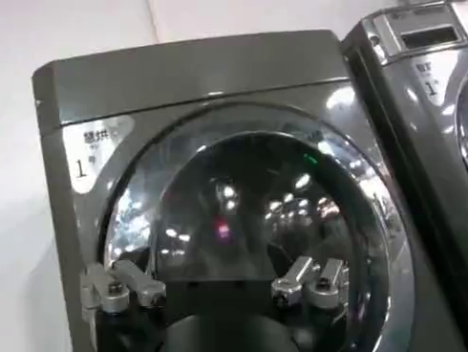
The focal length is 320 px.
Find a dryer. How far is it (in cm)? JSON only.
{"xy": [200, 199], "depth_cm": 53.1}
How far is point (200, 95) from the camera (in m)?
0.550
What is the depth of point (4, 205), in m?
1.028
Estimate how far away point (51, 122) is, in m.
0.512
